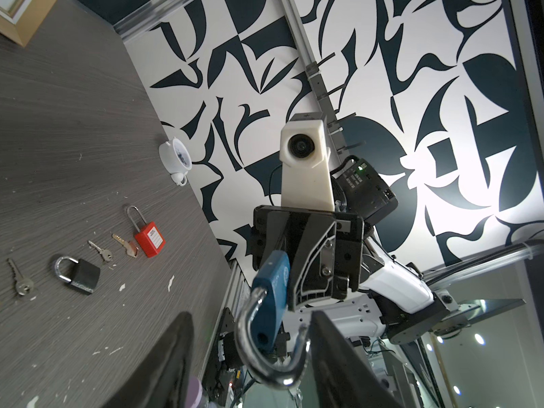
If a radar at the camera scanned the scene, which of the small key @ (104, 252) or the blue padlock @ (272, 279) would give the shorter echo delay?
The blue padlock.
Suppose a robot drags the black padlock @ (86, 272) a little to the left. Relative to the image, is that toward the centre or away from the centre?
Away from the centre.
Which way would a fan aimed from the black padlock @ (86, 272) at the blue padlock @ (272, 279) push the air, right or left as seen by the camera?
Right.
